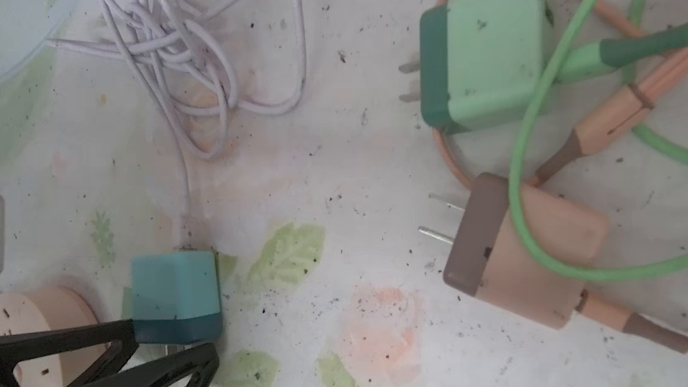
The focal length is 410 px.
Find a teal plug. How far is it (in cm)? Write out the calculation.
Position in the image: (176, 310)
Opposite edges: (131, 303), (219, 294)
Size in the image = √((219 − 131)² + (303 − 294)²) = 88 px
Real size ≈ 4.6 cm
Depth = focal length × real size ÷ size in the image = 410 × 4.6 ÷ 88 = 21.4 cm
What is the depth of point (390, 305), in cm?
19.1
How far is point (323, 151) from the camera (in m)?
0.203
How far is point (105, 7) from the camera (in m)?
0.220
